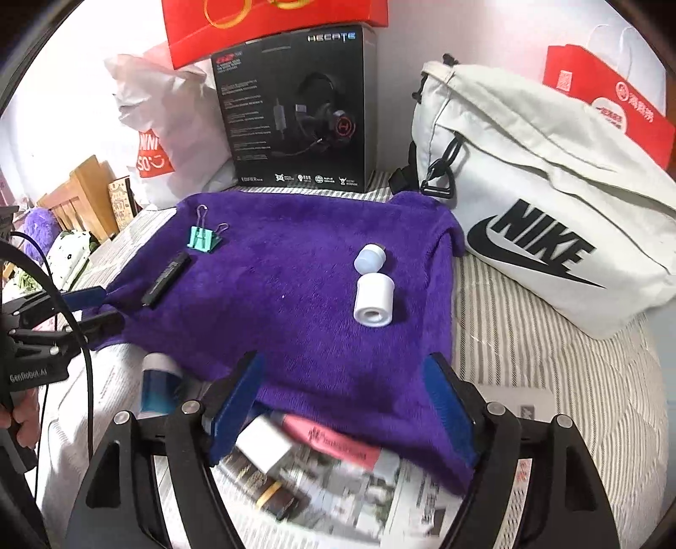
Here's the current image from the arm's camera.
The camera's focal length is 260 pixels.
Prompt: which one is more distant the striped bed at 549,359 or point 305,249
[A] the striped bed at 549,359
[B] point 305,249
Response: [B]

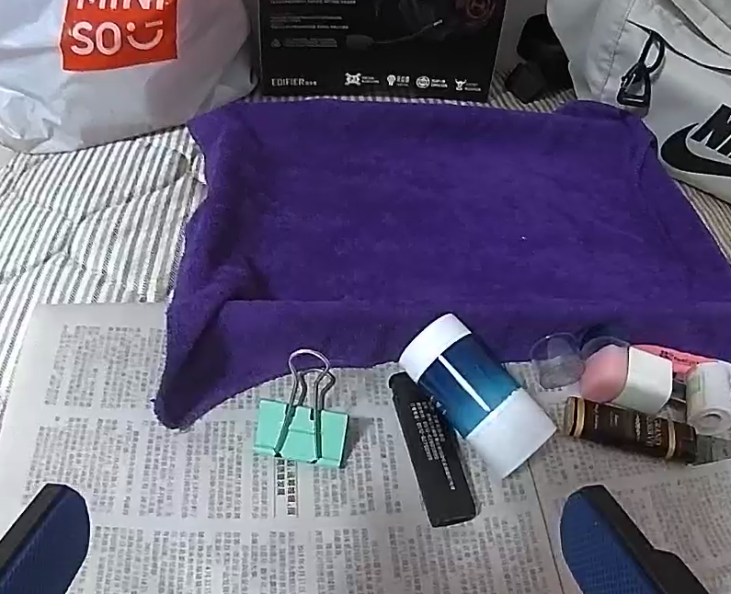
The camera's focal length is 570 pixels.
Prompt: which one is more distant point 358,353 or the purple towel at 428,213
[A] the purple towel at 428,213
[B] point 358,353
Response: [A]

